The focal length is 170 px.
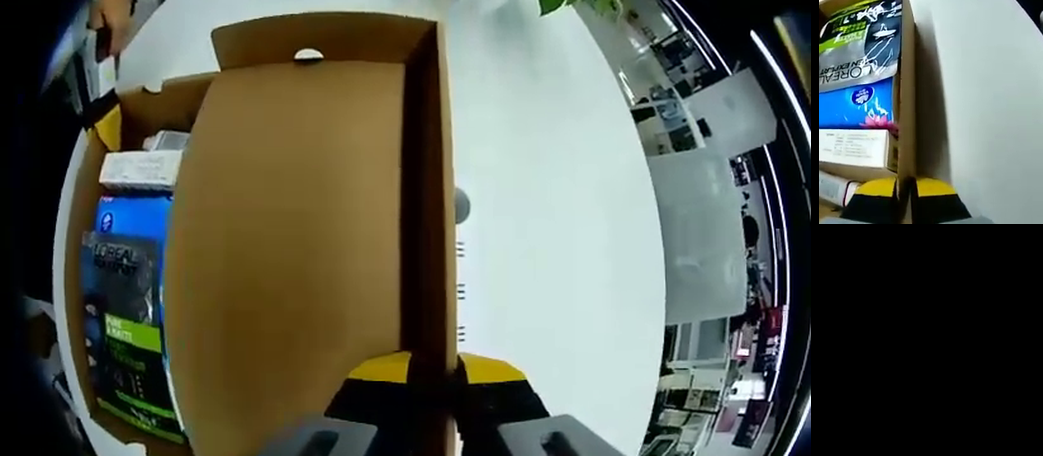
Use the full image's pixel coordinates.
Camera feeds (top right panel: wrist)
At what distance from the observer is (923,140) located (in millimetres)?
179

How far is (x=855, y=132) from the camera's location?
0.411ft

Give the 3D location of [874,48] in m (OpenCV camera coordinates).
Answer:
(-0.057, -0.066, 0.163)

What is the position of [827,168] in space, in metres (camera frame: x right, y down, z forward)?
(-0.097, 0.057, 0.138)

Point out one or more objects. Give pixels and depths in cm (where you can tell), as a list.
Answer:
- small tube [824, 183]: 14.0 cm
- round white table [995, 108]: 18.8 cm
- open cardboard shoe box [908, 67]
- blue soft pack [845, 104]: 14.5 cm
- white carton [838, 146]: 12.1 cm

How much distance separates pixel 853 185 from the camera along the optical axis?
14.2 cm

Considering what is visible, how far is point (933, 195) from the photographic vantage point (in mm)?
88

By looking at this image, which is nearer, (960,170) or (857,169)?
(857,169)

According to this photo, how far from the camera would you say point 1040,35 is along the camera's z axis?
23.6cm

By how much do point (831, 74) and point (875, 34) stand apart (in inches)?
2.62

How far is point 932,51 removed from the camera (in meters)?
0.233

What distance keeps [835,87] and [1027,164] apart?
214 mm

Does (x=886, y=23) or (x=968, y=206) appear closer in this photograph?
(x=968, y=206)

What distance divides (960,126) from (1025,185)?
3.83 inches

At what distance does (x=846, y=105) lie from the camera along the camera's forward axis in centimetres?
14.5

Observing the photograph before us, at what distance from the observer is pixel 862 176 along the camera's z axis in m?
0.140

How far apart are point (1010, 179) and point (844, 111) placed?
0.572ft

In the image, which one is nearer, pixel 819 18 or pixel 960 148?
pixel 960 148
